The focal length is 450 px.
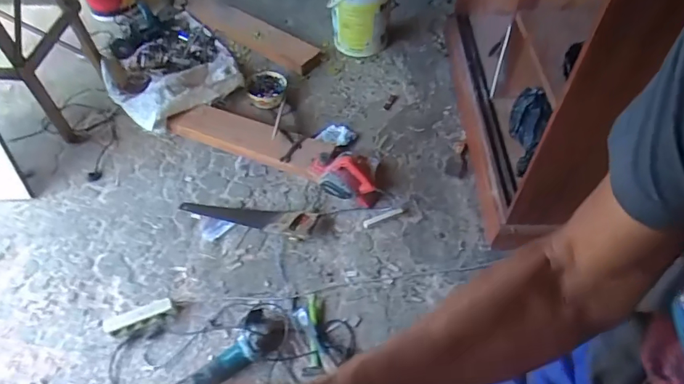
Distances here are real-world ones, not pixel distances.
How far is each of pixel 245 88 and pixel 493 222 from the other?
1.10 metres

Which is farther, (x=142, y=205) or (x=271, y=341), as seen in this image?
(x=142, y=205)

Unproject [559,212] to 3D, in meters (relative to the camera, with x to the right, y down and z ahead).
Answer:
(0.659, 0.062, 1.376)

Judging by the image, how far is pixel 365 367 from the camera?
0.34 meters

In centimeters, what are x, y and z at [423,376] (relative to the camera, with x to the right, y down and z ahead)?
(6.1, 13.9, 34.2)

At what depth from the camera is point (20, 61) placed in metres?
1.52

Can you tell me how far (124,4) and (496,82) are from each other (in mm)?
1708

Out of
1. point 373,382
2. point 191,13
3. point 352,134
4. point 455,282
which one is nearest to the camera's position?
point 373,382

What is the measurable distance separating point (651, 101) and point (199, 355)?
131.9cm

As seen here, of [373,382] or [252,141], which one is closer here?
[373,382]

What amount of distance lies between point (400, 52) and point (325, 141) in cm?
67.8

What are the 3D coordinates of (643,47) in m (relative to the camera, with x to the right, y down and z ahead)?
(0.640, -0.307, 0.966)

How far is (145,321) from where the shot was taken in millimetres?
1351

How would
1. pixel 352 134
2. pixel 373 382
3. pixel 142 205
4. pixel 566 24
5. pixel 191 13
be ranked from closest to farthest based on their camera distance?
pixel 373 382 → pixel 566 24 → pixel 142 205 → pixel 352 134 → pixel 191 13

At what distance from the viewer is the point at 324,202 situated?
5.298ft

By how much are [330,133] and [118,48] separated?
3.649ft

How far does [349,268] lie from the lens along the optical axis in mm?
1469

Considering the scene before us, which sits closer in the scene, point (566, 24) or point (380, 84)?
point (566, 24)

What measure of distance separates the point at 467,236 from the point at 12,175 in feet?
5.22

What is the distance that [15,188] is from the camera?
5.299 ft

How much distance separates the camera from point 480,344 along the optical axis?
1.145 ft

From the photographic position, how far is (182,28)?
2171mm

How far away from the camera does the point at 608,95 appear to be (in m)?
1.06
